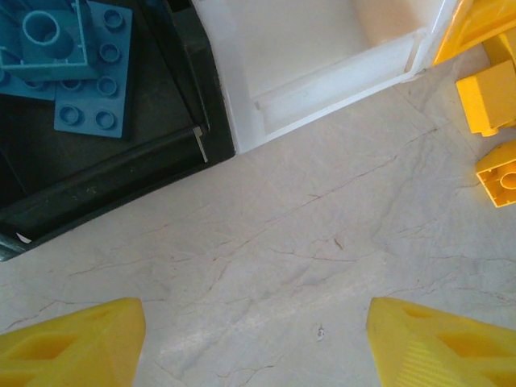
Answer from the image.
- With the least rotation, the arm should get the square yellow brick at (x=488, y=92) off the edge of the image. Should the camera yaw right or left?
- left
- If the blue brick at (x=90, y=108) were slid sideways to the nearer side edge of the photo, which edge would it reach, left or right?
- left
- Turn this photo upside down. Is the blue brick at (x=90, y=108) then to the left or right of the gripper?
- right
